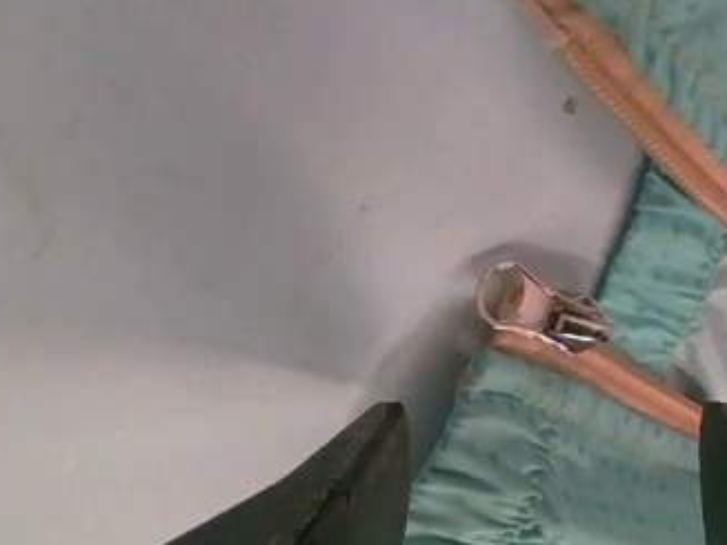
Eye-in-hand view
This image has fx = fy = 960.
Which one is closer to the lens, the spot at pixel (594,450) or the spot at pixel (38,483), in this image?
The spot at pixel (38,483) sits closer.
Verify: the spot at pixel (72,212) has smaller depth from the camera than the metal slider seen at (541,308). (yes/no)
Yes.
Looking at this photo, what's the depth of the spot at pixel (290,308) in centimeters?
Around 14.6 cm.
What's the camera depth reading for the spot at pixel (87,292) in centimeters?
It's about 13.5 cm away.
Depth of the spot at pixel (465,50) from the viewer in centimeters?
It's about 13.4 cm away.
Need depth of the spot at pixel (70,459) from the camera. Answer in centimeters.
About 14.7 cm from the camera.
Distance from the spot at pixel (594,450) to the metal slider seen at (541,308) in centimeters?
I'd say 3.4 cm.
